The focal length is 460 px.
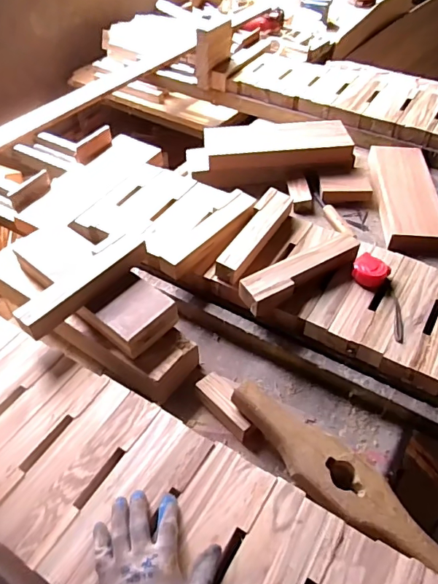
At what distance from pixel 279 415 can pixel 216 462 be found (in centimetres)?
11.8

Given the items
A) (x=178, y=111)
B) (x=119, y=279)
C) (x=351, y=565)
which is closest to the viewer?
(x=351, y=565)

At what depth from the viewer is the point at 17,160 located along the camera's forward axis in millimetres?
1344

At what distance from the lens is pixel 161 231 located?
3.150 ft

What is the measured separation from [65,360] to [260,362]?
346mm

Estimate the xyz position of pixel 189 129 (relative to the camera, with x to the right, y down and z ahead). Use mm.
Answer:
(-111, -607, 1710)

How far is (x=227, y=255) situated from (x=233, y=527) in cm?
44.8

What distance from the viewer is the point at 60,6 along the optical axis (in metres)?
1.760

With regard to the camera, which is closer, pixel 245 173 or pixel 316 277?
pixel 316 277

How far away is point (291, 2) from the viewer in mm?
2106

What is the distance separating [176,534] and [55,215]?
0.717 meters

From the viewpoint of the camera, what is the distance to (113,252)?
0.823 m

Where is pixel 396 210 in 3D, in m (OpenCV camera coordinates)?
(0.418, -0.194, 1.080)

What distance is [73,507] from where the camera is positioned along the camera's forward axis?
61.5 cm

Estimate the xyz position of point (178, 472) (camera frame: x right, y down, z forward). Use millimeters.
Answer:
(-55, 249, 641)

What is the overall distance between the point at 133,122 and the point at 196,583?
1.610 metres

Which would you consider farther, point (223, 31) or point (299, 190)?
point (223, 31)

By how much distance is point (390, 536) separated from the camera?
625 mm

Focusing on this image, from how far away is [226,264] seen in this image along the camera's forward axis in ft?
2.770

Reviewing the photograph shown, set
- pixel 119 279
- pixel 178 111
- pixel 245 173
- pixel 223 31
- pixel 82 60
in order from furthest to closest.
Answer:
pixel 82 60 → pixel 178 111 → pixel 223 31 → pixel 245 173 → pixel 119 279

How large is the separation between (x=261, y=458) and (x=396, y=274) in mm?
426

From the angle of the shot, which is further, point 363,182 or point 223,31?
point 223,31

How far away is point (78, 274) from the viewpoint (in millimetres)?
792
